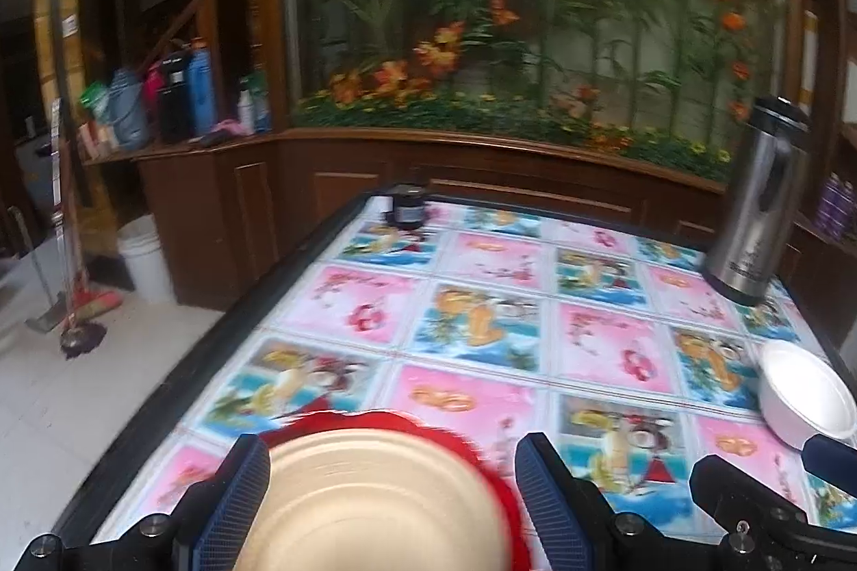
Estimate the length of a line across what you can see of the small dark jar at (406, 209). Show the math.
Physical span ≈ 7.1 cm
Endpoints: (401, 230), (414, 185)
Span in the image = √((414 − 401)² + (230 − 185)²) = 47 px
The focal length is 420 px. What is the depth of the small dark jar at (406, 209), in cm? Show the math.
Depth = focal length × physical span / span in the image = 420 × 7.1 / 47 = 63.4 cm
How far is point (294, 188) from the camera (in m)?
1.49
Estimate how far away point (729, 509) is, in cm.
8.5
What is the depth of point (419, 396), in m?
0.36
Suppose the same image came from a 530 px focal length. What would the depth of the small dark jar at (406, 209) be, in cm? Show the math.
Depth = focal length × physical span / span in the image = 530 × 7.1 / 47 = 80.1 cm
